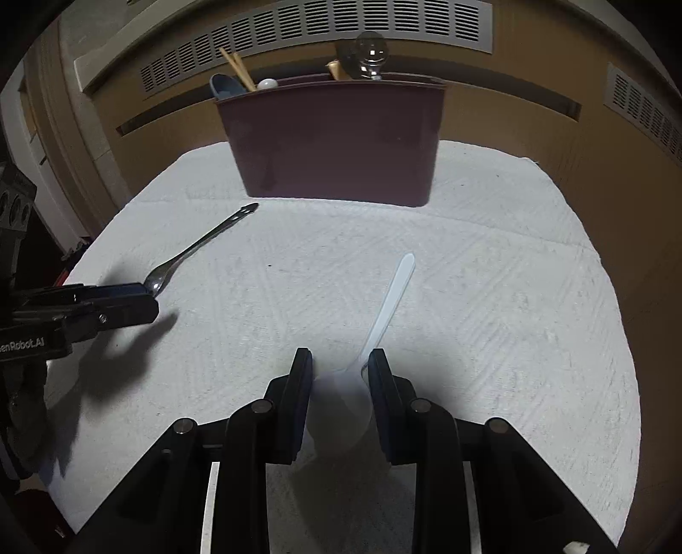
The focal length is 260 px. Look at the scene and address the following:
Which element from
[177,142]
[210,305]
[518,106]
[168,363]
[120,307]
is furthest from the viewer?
[177,142]

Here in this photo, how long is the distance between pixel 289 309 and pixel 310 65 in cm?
33.8

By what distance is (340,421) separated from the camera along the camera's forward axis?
110mm

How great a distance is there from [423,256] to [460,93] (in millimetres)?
264

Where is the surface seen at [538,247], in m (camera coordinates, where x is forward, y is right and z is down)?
(0.167, 0.162, -0.033)

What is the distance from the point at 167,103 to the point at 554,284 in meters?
0.616

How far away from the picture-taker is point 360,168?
0.190 meters

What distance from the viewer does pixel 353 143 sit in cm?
17.3

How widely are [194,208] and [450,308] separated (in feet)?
0.851

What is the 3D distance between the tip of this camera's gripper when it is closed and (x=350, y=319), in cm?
2.6

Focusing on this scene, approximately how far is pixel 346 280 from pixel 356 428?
0.290 feet

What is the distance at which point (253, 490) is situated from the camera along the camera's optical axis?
0.046 m

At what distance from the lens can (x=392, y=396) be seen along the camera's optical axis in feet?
0.277

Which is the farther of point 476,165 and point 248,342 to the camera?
point 476,165

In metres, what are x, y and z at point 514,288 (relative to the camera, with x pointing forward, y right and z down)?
(0.147, 0.116, 0.000)

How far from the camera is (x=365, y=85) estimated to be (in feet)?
0.443

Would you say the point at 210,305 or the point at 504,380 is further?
the point at 210,305

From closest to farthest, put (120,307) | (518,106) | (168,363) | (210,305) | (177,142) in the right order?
(120,307) → (168,363) → (210,305) → (518,106) → (177,142)

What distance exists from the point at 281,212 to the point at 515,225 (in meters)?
0.205

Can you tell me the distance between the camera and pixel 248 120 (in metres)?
0.171

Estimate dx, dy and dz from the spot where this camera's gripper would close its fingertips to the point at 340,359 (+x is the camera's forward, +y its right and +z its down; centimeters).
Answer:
(0.2, -0.1, 0.0)

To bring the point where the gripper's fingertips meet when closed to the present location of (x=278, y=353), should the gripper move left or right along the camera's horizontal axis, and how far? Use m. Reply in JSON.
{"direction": "left", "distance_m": 0.034}

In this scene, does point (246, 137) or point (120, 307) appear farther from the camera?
point (246, 137)

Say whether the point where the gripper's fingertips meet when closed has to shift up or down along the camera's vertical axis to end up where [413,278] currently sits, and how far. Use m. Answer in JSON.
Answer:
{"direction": "up", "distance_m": 0.043}

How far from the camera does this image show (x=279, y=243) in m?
0.190

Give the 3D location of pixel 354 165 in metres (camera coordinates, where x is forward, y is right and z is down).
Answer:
(0.188, 0.012, -0.096)

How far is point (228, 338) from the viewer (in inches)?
5.65
